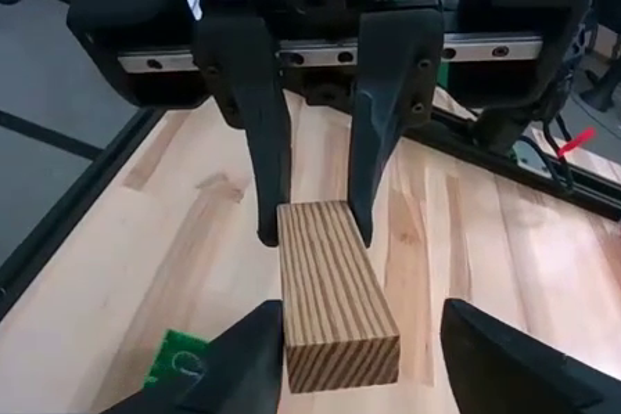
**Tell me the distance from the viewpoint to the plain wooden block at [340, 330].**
9.3 centimeters.

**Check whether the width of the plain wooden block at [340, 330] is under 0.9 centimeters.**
No

